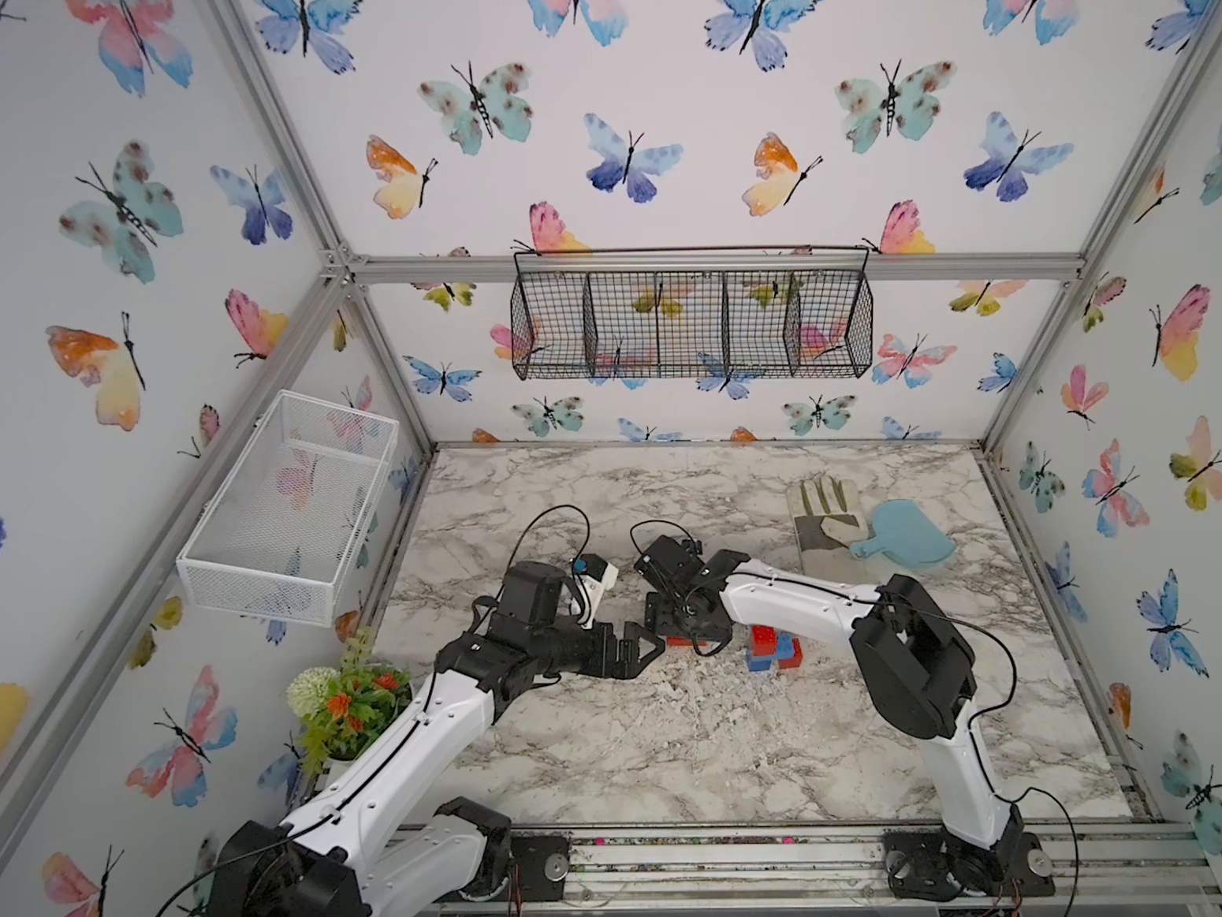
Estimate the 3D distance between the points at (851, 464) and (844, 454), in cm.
2.9
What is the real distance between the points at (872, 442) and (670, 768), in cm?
77.7
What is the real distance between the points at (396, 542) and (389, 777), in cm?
75.9
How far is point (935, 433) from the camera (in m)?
1.26
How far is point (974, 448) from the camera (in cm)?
125.6
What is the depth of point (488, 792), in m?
0.82
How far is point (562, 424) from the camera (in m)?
1.24
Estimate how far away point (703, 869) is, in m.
0.76
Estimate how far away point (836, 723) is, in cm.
87.6
